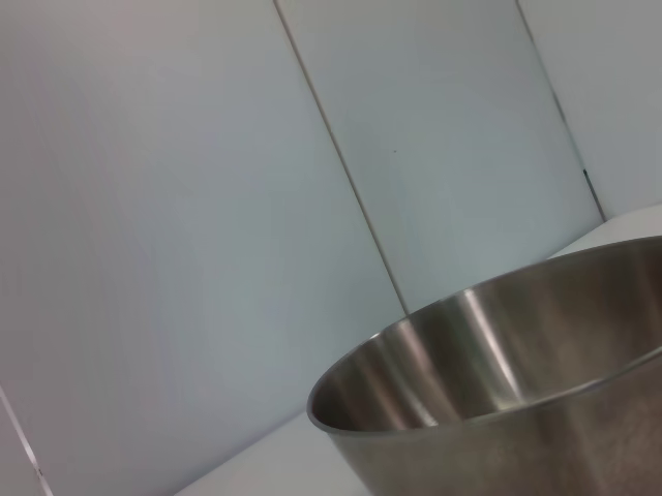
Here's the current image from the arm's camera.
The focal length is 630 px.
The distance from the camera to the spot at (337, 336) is 26.7 inches.
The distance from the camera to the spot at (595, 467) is 8.7 inches.
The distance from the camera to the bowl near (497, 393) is 15.4 inches.
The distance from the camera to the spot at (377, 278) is 28.0 inches.
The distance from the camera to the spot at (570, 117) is 36.2 inches.
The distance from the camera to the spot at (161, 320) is 22.9 inches.
